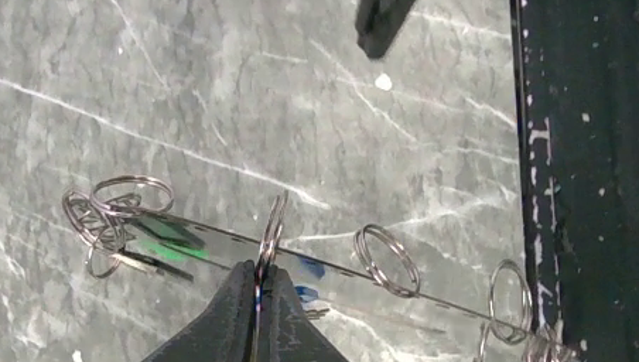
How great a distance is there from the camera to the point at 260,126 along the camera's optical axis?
1.218 ft

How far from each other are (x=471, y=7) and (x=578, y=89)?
0.257 ft

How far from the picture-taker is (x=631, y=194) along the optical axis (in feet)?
1.027

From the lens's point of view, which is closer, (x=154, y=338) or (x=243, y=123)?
(x=154, y=338)

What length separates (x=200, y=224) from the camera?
0.358 metres

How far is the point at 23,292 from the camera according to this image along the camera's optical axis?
373 millimetres

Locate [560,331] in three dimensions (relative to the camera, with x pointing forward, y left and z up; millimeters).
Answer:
(302, -118, -74)

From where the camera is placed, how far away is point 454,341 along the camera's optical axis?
312 mm

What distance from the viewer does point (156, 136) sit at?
385mm

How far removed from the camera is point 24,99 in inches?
16.43

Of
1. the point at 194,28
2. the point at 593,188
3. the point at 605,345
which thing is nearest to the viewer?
the point at 605,345

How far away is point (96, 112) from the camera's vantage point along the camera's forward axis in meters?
0.401

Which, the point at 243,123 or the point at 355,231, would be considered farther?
the point at 243,123

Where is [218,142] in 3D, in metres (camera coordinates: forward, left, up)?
(0.374, 0.063, 0.024)

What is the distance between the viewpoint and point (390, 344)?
0.318 m

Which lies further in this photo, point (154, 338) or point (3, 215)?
point (3, 215)

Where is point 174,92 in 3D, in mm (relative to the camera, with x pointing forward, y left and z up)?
(392, 94, 57)

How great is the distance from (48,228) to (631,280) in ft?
1.103

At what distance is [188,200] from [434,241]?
147mm

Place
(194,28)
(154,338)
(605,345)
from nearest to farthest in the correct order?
1. (605,345)
2. (154,338)
3. (194,28)

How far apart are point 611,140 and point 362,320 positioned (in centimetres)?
15.9

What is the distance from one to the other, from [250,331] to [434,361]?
0.760ft

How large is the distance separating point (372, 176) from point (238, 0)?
0.152 m
